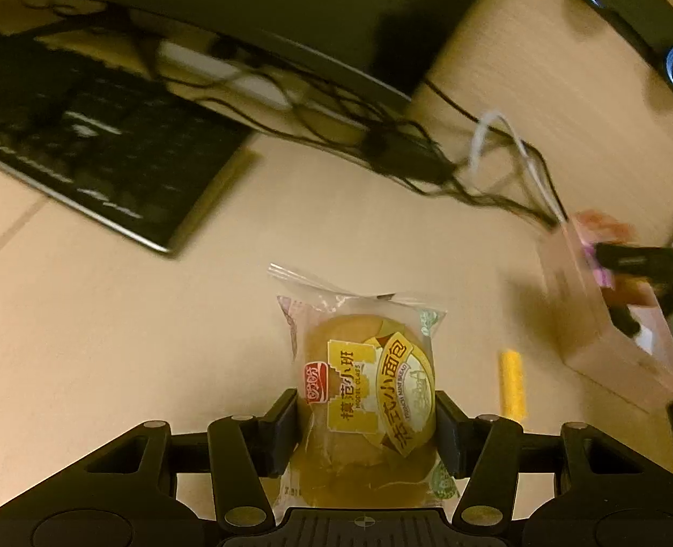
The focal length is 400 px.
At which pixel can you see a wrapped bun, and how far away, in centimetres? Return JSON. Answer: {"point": [370, 394], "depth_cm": 12.8}
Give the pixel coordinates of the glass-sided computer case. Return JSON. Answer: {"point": null}
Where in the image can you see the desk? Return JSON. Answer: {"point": [93, 325]}
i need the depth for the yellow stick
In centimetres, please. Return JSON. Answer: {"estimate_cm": 28.2}
